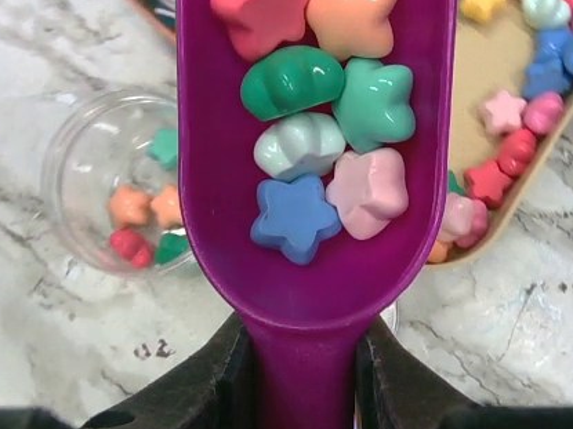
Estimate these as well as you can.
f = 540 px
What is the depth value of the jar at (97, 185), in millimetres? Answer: about 311 mm
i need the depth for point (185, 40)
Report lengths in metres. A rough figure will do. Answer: about 0.12 m
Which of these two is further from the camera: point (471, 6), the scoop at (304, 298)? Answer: point (471, 6)
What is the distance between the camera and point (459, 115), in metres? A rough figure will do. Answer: about 0.28 m
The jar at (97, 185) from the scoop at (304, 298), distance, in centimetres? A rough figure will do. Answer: about 22 cm
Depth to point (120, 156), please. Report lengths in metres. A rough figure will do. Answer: about 0.31 m
